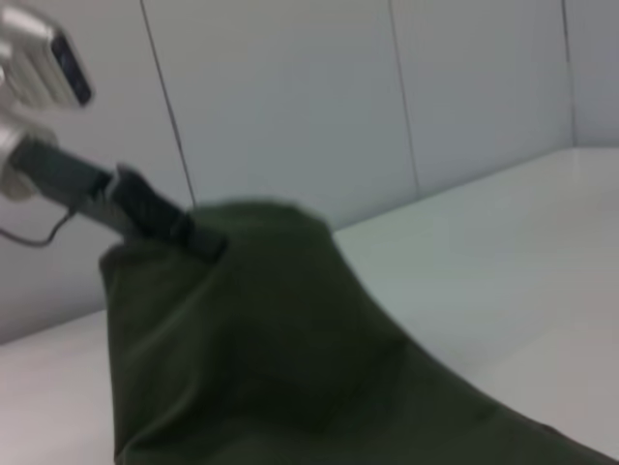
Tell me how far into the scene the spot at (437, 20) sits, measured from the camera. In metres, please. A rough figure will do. Estimated at 0.96 m.
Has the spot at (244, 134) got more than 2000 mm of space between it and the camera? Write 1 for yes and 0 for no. 0
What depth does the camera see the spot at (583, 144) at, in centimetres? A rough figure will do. It's 113 cm away.
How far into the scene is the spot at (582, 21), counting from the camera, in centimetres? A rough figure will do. Around 106 cm.
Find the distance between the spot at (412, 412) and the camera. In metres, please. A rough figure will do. Depth: 0.38 m.
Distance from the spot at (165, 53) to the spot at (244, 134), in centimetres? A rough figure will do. 15 cm or so.
